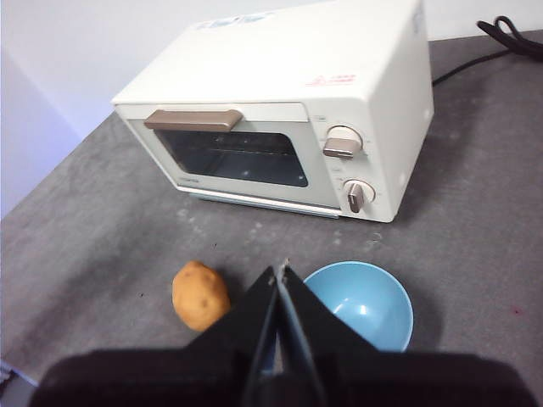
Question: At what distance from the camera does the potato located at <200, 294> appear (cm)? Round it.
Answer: 44 centimetres

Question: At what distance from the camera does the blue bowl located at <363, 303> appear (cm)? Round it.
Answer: 41 centimetres

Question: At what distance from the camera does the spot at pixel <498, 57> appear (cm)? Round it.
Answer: 63 centimetres

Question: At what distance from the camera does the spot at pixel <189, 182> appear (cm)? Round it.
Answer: 60 centimetres

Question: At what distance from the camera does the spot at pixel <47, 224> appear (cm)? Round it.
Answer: 74 centimetres

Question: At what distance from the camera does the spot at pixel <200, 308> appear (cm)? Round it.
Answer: 43 centimetres

